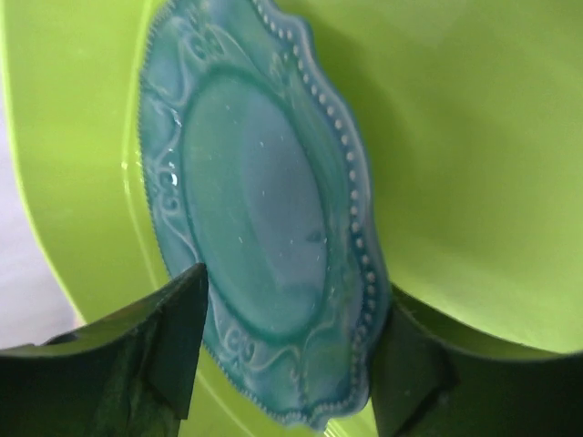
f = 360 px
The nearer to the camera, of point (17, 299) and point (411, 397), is point (411, 397).
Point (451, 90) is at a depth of 12.5 cm.
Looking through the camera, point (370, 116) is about 14.7 cm away.
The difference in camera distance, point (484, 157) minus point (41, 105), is -8.0 cm.
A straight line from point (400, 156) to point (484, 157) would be 3.1 cm long.
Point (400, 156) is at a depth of 14.5 cm.
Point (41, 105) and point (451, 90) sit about 21.9 cm from each other.
